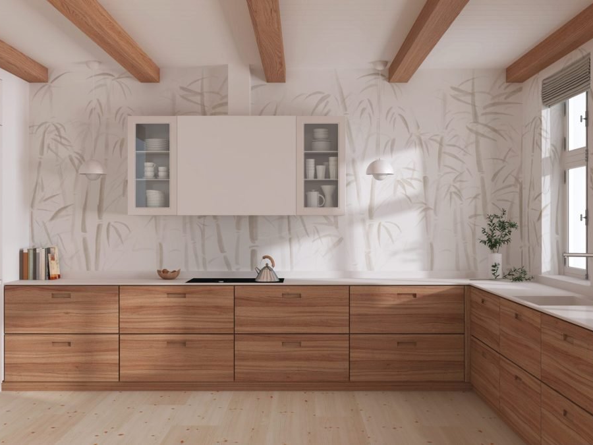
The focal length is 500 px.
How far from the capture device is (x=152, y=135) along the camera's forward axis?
3.99m

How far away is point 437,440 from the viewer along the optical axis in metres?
2.93

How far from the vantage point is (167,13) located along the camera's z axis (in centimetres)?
315

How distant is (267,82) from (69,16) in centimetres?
172

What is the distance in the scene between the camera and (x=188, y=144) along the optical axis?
3.93m

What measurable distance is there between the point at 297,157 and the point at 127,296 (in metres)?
1.68

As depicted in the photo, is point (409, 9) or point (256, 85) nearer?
point (409, 9)

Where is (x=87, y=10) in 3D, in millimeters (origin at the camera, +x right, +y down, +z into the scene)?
(-1190, -1207, 2853)

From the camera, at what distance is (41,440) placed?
2979 millimetres

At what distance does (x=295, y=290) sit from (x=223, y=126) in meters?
1.40

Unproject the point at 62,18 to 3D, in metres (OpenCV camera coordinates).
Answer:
(-1.50, -1.30, 3.20)

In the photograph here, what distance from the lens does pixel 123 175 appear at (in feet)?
14.1

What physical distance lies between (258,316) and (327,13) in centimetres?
217

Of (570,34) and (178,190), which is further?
(178,190)

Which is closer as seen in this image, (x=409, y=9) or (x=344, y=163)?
(x=409, y=9)

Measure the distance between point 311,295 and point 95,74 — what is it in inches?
104

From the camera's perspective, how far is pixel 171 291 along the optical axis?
3.78m

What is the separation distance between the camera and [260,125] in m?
3.94

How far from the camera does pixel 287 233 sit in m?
4.29

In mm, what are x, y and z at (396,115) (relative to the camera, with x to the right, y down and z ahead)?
(861, -920, 4280)

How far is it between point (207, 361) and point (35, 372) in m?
1.31
